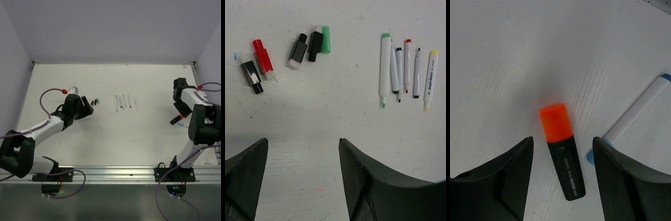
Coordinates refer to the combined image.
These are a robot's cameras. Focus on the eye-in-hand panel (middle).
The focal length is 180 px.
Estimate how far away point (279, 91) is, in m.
0.205
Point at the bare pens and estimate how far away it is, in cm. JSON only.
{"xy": [407, 69], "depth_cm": 29.8}
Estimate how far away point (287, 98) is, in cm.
21.0
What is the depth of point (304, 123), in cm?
22.3
